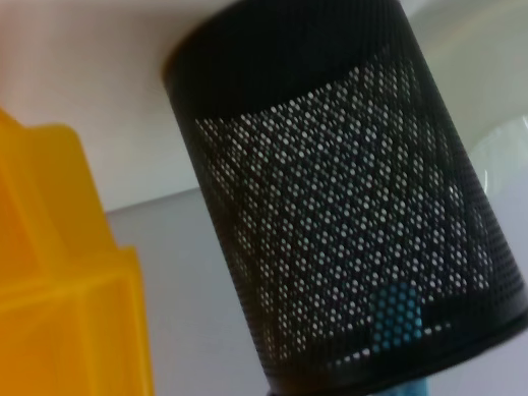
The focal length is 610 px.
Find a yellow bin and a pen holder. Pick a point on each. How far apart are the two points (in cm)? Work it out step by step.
Yellow bin: at (11, 262), depth ≈ 11.1 cm
Pen holder: at (346, 201), depth ≈ 15.7 cm
Difference in the image plane ≈ 6.8 cm
Depth difference = 15.7 − 11.1 = 4.6 cm
Distance = √(difference in the image plane² + depth difference²) = √(6.8² + 4.6²) = 8.2 cm
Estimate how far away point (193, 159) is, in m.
0.186
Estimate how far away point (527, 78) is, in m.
0.207
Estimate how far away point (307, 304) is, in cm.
15.7
